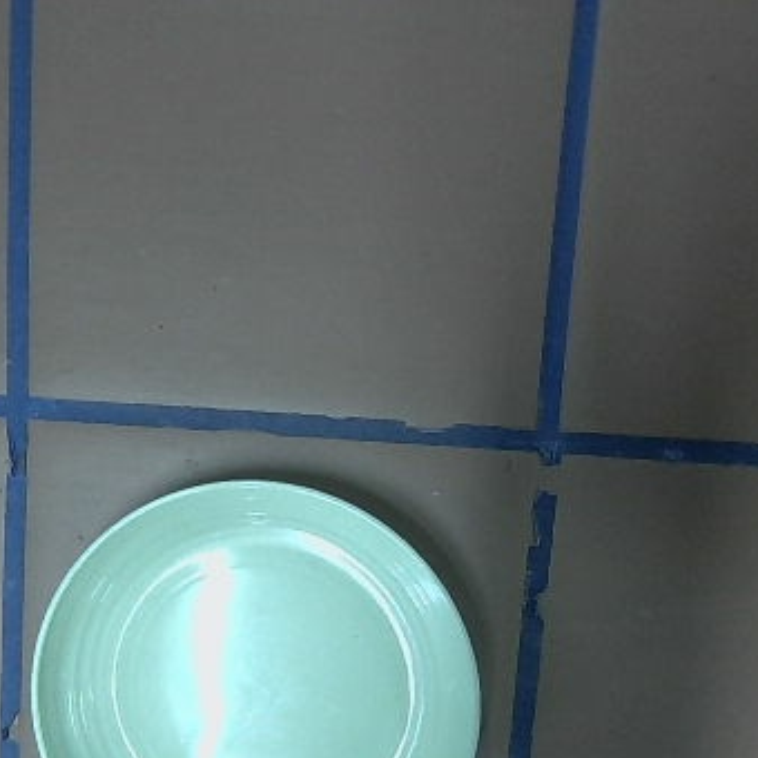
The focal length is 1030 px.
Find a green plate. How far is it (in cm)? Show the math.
Location: (255, 698)
Edges: (32, 700), (480, 700)
Span in the image = 480 - 32 = 448 px
Actual span ≈ 20.6 cm
Distance from the camera = focal length × actual span / span in the image = 1030 × 20.6 / 448 = 47.4 cm
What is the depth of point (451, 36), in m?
0.44
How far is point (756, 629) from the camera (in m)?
0.46
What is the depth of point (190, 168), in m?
0.46
